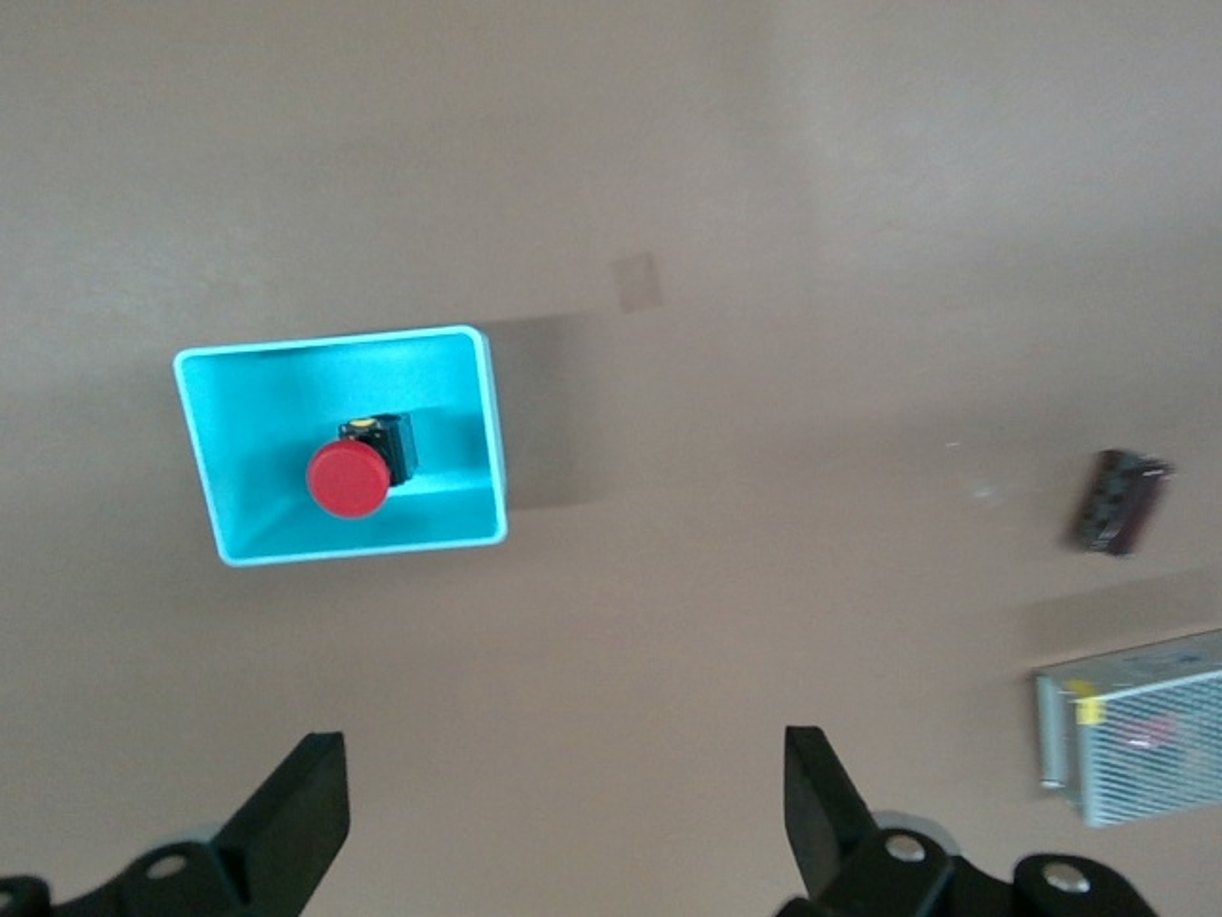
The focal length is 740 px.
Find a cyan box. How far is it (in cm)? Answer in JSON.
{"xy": [260, 402], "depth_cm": 40.5}
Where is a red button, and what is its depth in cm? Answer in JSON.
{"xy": [350, 476], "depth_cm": 35.7}
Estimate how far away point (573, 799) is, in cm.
50.0
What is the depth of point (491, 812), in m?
0.50
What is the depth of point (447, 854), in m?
0.51
